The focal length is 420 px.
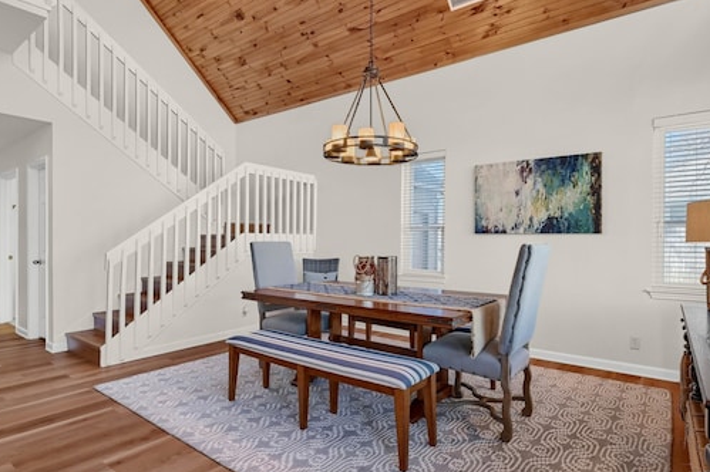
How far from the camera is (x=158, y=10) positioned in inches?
241

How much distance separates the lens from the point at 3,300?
589 cm

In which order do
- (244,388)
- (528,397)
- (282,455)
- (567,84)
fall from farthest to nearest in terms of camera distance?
(567,84), (244,388), (528,397), (282,455)

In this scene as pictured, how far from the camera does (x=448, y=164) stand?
4639 millimetres

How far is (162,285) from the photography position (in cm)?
426

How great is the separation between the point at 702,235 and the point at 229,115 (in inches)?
260

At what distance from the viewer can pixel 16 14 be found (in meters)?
3.53

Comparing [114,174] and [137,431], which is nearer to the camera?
[137,431]

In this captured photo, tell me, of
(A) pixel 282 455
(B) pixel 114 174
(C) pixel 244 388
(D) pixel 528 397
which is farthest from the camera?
(B) pixel 114 174

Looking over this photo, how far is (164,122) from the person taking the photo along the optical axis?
5981 millimetres

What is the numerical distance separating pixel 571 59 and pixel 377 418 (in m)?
3.60

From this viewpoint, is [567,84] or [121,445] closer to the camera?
[121,445]

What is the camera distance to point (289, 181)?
5.53m

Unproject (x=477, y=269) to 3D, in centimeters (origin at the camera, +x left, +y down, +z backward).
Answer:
(-131, 36, -439)

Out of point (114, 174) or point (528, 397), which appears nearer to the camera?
point (528, 397)

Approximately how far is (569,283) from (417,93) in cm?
271

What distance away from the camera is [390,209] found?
5.12m

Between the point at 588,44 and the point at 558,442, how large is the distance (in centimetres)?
340

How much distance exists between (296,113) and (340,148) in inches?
138

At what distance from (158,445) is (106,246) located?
3064mm

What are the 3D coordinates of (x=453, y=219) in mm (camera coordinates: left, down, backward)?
(-1091, -178, -4588)

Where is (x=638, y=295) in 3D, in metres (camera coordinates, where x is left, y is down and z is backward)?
(-2.45, 0.51, -3.52)

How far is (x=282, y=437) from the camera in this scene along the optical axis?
8.14 ft
